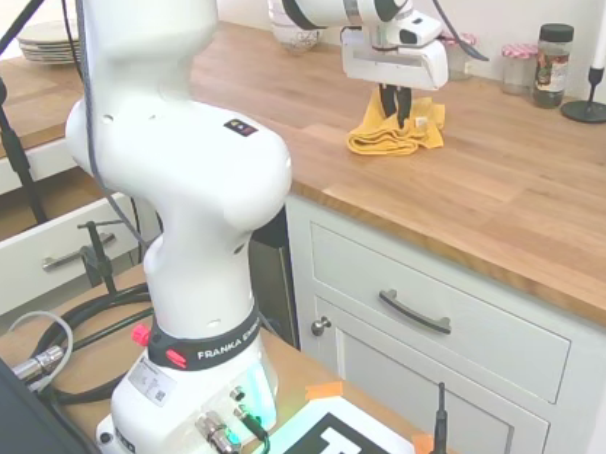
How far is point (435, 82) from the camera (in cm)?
92.1
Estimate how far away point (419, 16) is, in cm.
92.4
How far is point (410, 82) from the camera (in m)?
0.953
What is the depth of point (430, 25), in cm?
90.6
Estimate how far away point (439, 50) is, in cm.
91.2
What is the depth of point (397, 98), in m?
0.998
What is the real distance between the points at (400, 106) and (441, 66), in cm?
11.7
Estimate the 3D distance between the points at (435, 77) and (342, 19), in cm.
18.3
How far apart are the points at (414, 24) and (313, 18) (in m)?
0.169
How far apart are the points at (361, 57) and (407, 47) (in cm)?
11.7
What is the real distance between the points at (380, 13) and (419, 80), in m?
0.167
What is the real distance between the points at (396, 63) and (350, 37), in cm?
10.0
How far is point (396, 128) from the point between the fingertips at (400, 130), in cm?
1.1
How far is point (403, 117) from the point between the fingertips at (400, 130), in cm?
3.6
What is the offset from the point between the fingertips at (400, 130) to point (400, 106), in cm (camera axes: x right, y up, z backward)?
-0.3, 3.4, 4.6
